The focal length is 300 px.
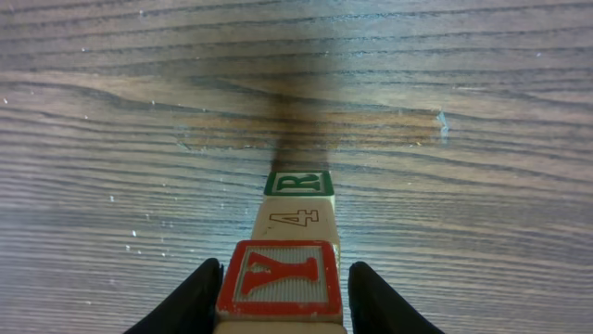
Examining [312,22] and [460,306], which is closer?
[312,22]

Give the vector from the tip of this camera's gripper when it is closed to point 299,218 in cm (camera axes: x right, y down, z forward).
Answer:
(0.2, -1.6, 1.3)

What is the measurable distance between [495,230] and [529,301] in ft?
0.19

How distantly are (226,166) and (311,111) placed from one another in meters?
0.05

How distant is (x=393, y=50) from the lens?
0.13 m

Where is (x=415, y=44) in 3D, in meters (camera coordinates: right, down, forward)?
(0.054, -0.054, 0.132)

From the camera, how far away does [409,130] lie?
0.474ft

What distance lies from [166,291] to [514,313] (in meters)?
0.21

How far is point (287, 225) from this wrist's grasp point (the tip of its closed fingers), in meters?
0.02

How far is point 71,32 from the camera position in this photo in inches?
5.22

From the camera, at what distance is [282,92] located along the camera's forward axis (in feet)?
0.46

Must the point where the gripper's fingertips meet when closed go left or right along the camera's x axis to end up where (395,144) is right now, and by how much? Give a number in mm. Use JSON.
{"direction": "right", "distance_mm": 50}

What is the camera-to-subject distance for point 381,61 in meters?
0.13

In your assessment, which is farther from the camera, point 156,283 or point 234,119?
point 156,283

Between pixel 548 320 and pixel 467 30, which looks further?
pixel 548 320

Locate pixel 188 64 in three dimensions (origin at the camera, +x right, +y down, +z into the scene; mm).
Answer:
(-48, -46, 136)

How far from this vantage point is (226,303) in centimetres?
6.9

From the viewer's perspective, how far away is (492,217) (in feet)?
0.52

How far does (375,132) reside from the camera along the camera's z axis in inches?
5.72

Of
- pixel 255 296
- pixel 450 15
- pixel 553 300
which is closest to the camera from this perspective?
pixel 255 296

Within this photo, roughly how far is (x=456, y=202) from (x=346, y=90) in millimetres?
84

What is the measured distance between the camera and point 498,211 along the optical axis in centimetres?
15.8

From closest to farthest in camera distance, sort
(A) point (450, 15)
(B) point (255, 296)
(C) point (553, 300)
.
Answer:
(B) point (255, 296), (A) point (450, 15), (C) point (553, 300)

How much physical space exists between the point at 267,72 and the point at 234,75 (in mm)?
15

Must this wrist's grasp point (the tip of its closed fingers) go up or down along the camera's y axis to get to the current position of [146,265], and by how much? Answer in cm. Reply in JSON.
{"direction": "down", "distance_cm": 2.3}

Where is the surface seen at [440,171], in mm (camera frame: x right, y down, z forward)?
(74, 3, 151)

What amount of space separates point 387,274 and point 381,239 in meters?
0.02
